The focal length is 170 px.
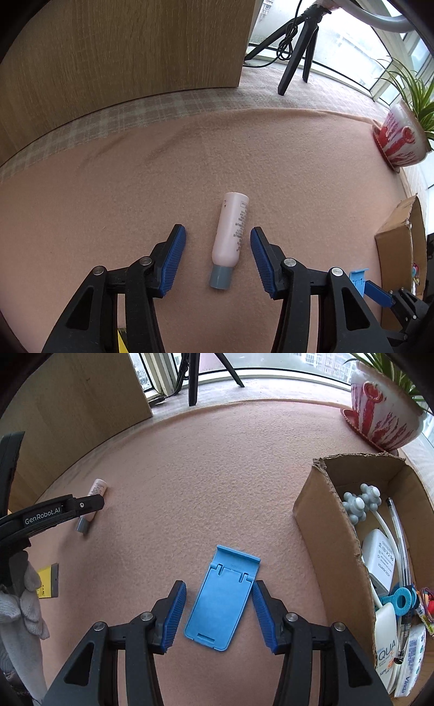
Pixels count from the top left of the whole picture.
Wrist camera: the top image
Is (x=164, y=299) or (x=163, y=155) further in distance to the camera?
(x=163, y=155)

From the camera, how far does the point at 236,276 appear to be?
116mm

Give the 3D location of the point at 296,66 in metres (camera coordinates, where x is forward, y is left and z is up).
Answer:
(0.196, -0.125, 0.190)

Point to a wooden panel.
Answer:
(122, 54)

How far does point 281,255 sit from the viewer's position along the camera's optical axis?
0.273ft

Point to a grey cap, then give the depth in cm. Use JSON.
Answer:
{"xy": [221, 277], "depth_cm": 10.2}

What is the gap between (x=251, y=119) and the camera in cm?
18.5

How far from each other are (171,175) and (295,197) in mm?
119

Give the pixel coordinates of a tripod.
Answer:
(296, 49)

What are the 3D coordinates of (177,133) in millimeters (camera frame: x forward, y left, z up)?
(159, 39, 51)

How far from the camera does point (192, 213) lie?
13.1 cm

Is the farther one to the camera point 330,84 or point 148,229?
point 330,84

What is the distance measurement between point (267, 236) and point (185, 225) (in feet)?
0.225

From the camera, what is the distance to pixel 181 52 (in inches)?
5.72

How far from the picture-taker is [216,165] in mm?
152

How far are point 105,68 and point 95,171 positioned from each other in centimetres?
11.8

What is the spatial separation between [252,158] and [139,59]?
0.169 meters

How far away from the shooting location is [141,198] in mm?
128

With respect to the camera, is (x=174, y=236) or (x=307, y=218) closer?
(x=174, y=236)

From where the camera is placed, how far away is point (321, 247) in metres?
0.136
